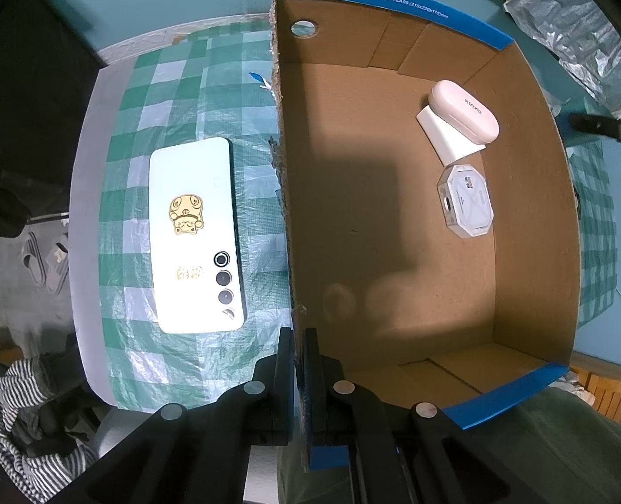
proximity winner point <443, 283> vs the earbud case at <466, 111> - The earbud case at <466, 111>.
direct distance the earbud case at <466, 111>–the phone at <199, 234> - 25.1 centimetres.
distance between point <231, 214> and point <355, 162> - 11.5 centimetres.
sensor-to-phone at <199, 234> distance - 20.1 centimetres.
point <324, 279> distance from viewpoint - 21.4 centimetres.
